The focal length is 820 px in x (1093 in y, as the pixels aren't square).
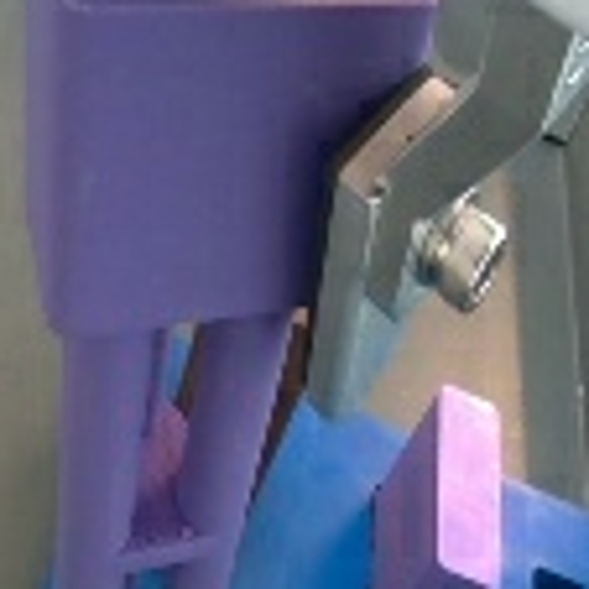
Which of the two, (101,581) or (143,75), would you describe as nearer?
(143,75)

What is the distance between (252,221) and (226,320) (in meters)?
0.027

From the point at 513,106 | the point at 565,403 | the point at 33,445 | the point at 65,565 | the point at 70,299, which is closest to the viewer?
the point at 513,106

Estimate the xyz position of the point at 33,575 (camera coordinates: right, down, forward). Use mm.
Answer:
(-100, 81, 297)

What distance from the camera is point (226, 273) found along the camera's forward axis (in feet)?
0.460

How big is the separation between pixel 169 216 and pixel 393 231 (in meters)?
0.035

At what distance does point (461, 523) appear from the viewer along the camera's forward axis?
0.249 metres

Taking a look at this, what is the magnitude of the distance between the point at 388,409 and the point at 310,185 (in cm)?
27.2

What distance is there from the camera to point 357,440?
31.7 cm

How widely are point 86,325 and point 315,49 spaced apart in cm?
5.0

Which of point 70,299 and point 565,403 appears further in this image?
point 565,403

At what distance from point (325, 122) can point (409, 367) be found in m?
0.295

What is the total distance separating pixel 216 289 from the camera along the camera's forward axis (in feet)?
0.463

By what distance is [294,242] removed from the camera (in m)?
0.141

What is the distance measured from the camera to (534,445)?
42.0 centimetres

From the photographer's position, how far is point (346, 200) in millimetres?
124

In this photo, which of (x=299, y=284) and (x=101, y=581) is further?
(x=101, y=581)

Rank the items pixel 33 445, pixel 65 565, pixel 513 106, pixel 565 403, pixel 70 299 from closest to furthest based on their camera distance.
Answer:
pixel 513 106 < pixel 70 299 < pixel 65 565 < pixel 33 445 < pixel 565 403

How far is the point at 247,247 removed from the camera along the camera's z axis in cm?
13.9

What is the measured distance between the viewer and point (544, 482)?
0.409 m

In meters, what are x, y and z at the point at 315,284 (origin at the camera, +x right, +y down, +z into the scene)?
(0.003, -0.001, 0.147)

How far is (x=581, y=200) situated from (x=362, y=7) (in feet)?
1.402

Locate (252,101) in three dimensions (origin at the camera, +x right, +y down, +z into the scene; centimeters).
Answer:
(-0.7, -2.2, 12.6)
